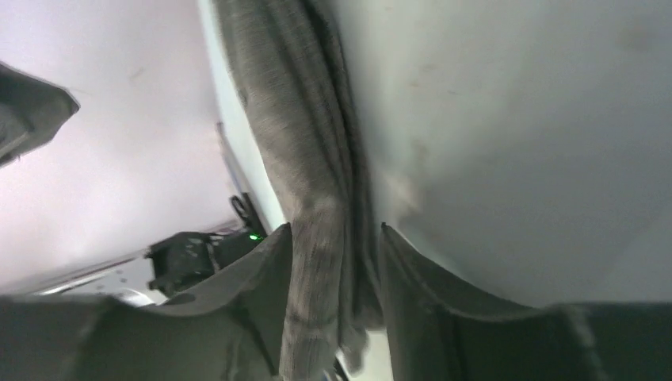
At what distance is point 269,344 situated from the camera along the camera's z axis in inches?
3.39

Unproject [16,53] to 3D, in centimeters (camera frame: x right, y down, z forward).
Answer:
(-46.6, -19.8, 48.9)

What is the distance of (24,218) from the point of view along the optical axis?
25.03 inches

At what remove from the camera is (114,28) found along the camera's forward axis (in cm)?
52.4

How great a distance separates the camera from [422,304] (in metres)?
0.07

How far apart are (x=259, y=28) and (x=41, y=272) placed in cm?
86.9

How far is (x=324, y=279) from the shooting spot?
0.509 ft

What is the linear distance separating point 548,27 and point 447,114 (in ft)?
0.12

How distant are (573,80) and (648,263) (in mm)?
39

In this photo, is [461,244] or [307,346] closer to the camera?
[461,244]

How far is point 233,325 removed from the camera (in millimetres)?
58

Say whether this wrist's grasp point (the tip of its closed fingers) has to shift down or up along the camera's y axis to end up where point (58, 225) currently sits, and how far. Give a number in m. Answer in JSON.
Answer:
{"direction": "down", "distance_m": 0.053}

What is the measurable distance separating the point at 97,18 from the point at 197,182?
0.36 m

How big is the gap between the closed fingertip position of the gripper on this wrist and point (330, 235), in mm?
5

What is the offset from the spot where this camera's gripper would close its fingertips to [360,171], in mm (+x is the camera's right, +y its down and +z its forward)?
(12, -26, 12)

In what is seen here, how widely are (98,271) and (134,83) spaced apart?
1.518 ft

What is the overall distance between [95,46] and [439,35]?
0.62 meters

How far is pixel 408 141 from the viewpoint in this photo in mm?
126

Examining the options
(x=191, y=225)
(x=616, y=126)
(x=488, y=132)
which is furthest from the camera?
(x=191, y=225)

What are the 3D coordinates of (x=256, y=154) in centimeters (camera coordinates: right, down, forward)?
(-9.6, -4.2, 39.6)

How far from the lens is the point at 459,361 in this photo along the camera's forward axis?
0.06 m

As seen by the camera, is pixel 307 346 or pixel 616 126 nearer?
pixel 616 126

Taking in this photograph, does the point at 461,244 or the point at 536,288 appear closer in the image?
the point at 536,288

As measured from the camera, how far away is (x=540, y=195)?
0.274 ft

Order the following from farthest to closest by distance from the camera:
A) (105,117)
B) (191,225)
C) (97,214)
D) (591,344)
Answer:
(191,225), (97,214), (105,117), (591,344)

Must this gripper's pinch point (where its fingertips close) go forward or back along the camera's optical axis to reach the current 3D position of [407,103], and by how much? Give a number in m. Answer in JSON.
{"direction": "back", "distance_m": 0.030}

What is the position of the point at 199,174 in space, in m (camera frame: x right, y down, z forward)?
(-0.310, -0.036, 0.757)
